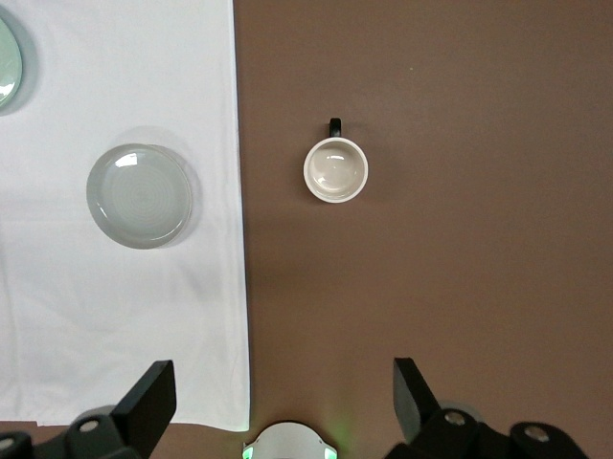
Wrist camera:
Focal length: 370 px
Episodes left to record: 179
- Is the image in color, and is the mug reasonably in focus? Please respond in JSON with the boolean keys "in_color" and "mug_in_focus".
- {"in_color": true, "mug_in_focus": true}
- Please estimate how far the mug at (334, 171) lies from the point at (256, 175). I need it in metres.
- 0.135 metres
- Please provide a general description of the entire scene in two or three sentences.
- The photo shows a brown surface viewed from above, with a white cloth covering much of the left side. A gray plate and part of a pale green dish rest on the cloth, while a mug with a dark handle stands on the uncovered surface. Black mechanical parts and a white rounded object with green lights are visible along the bottom edge.
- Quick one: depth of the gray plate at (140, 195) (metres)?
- 0.650 metres
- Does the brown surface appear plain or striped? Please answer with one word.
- Plain
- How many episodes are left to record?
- There are 179 episodes left to record.
